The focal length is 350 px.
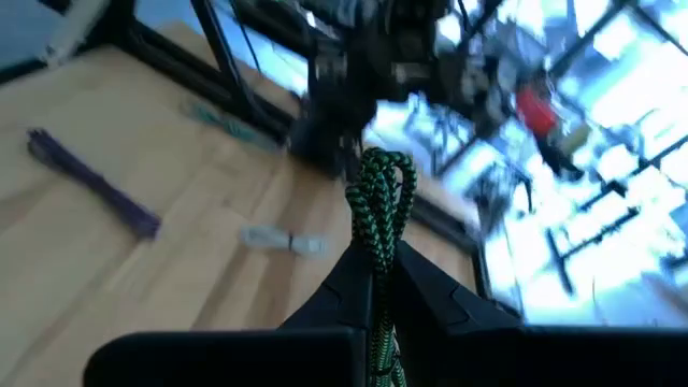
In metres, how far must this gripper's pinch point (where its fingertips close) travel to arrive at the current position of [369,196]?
0.02

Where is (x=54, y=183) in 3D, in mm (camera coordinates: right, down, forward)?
(-308, -12, 357)

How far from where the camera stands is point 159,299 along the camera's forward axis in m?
0.34

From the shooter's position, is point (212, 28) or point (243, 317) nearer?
point (243, 317)

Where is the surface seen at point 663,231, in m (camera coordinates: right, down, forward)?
(3.430, 0.405, 3.765)

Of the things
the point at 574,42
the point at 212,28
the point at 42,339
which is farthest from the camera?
the point at 574,42

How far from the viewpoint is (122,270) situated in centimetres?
33.8

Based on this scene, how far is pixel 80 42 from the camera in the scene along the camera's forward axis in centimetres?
49.0

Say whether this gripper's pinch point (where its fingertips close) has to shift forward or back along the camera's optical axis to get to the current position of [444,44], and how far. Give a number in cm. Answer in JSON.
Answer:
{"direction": "forward", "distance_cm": 21.7}

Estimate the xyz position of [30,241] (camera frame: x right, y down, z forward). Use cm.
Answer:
(-29.1, 4.2, 31.3)

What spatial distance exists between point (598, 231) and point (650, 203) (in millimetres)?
883

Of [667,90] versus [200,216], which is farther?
[667,90]

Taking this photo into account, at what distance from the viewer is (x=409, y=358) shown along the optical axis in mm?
77

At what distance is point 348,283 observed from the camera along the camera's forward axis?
0.246 ft

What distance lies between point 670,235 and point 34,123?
5215mm

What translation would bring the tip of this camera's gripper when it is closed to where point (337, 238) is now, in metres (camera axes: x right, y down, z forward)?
(-0.030, 0.047, 0.419)

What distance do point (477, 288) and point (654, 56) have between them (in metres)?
3.72

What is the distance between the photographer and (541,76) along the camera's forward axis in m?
2.22

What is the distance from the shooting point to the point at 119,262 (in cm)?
34.2

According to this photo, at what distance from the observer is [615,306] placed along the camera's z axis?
2916mm

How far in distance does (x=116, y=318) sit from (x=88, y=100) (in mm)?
300

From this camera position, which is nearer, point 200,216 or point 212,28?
point 200,216

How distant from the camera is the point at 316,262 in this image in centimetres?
47.6

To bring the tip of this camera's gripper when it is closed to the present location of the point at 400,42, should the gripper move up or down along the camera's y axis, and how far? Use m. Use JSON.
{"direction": "up", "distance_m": 0.166}

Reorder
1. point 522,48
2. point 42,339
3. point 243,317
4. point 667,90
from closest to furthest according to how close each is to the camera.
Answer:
point 42,339 → point 243,317 → point 522,48 → point 667,90

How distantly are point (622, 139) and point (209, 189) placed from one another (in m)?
4.21

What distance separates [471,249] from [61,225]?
2.085 feet
